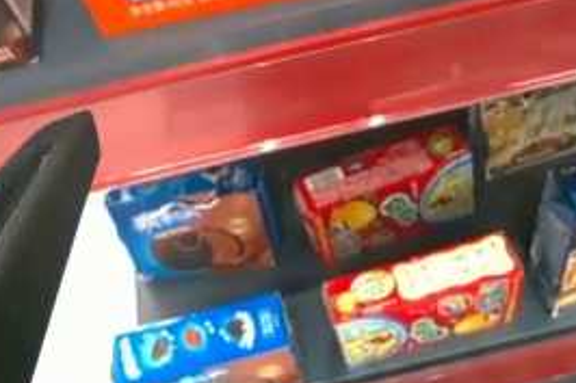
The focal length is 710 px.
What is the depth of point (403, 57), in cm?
25.9
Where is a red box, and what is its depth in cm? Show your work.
Pixel: (438, 295)
Edges: (334, 326), (523, 271)
Apparent size = sqrt((523 - 334)**2 + (326 - 271)**2) = 197 px
Real size ~ 15.3 cm
Depth = focal length * real size / apparent size = 710 * 15.3 / 197 = 55.1 cm
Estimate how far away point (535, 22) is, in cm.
26.1
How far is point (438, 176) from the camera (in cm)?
60.5
